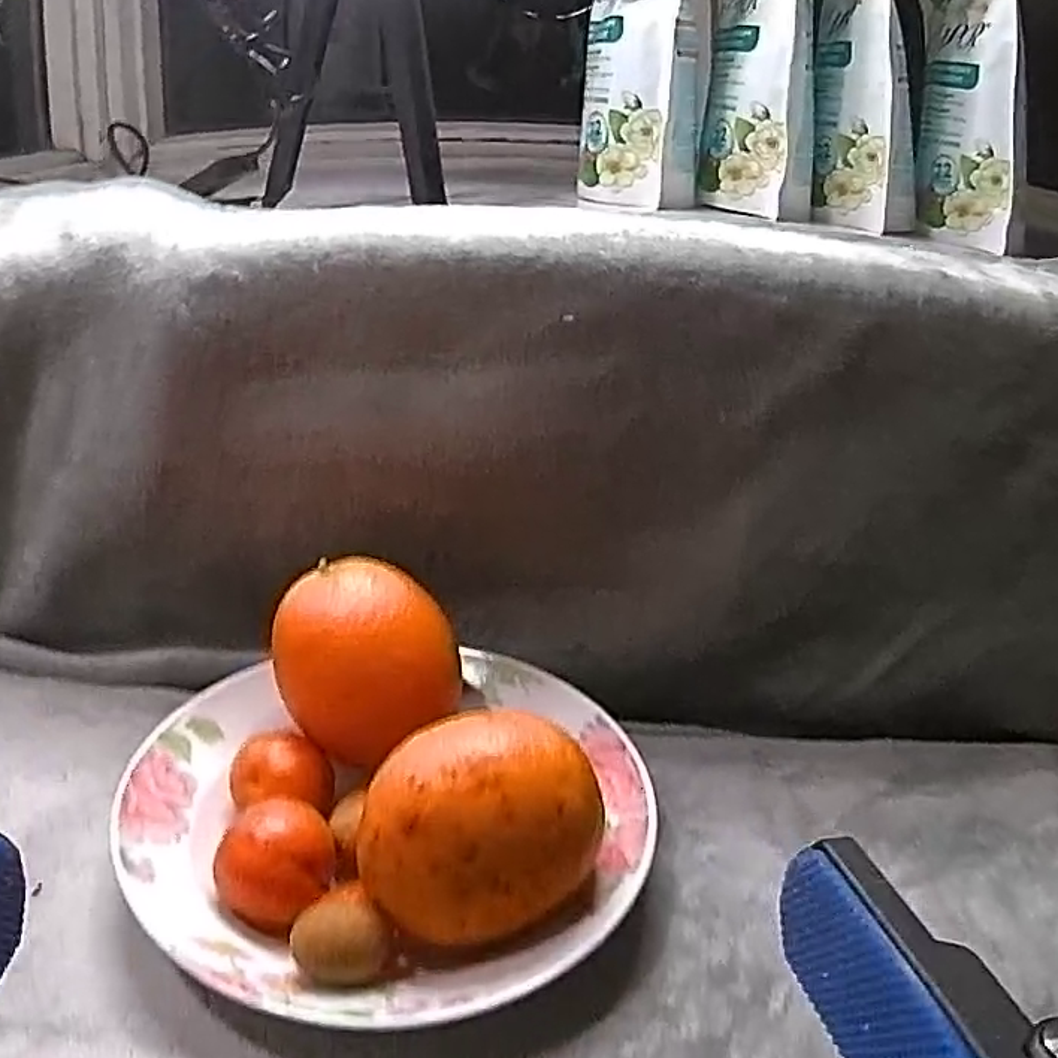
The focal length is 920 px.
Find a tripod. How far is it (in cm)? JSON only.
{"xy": [405, 45], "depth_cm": 35.4}
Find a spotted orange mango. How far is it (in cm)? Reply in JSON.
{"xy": [481, 827], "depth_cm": 23.2}
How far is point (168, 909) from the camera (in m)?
0.258
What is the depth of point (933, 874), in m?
0.274
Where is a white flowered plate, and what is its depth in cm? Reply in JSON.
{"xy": [160, 794], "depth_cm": 30.6}
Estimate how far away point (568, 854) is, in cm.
24.2
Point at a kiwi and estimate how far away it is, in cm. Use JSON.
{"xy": [342, 931], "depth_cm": 23.8}
